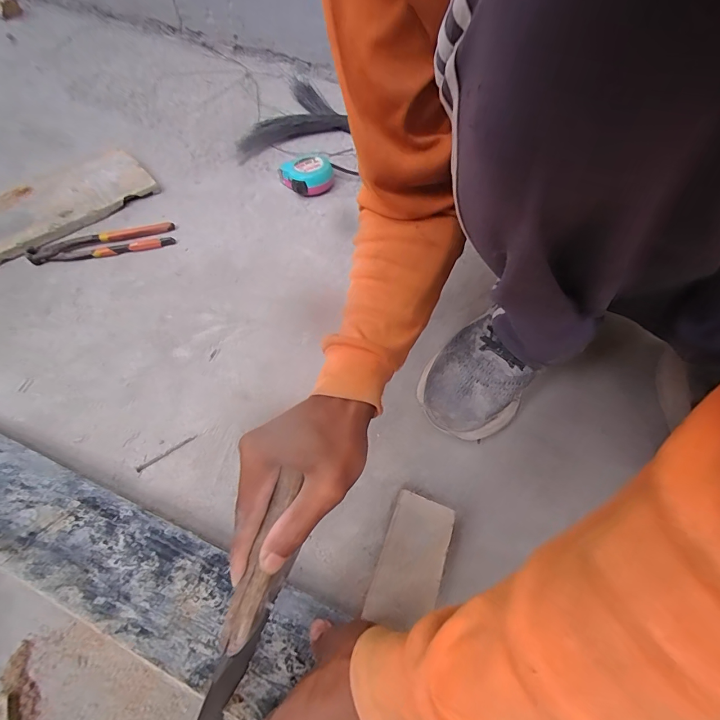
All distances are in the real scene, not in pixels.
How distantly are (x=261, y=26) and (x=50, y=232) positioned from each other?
2.063 feet

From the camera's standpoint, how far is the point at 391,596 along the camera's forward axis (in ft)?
1.117

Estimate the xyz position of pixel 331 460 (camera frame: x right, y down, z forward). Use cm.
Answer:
(-1.9, 6.7, 24.9)

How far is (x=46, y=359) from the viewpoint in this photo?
522 millimetres

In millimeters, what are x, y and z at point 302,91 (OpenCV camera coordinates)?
(-121, -565, 792)

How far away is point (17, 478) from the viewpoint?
15.58 inches

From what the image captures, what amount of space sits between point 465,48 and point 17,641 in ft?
1.920

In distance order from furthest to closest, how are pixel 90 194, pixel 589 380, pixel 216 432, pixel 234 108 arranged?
pixel 234 108
pixel 90 194
pixel 589 380
pixel 216 432

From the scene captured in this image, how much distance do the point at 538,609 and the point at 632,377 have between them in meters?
0.461

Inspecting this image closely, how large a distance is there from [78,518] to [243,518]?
9.48 inches

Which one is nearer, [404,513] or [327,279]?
[404,513]

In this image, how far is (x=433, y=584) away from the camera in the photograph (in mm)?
347

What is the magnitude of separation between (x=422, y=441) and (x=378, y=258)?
0.811ft

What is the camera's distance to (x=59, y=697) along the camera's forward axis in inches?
13.43

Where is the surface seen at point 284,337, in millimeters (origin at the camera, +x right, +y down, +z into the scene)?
(-103, -31, 515)

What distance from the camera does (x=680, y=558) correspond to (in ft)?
0.442

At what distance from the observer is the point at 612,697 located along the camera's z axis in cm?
13.8

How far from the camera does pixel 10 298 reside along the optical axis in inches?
22.07

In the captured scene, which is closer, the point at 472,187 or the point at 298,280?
the point at 472,187

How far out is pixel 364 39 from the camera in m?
0.253

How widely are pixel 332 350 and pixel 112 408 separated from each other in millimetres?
353

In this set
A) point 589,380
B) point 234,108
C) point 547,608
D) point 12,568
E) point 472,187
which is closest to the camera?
point 547,608

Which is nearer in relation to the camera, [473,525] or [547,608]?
[547,608]
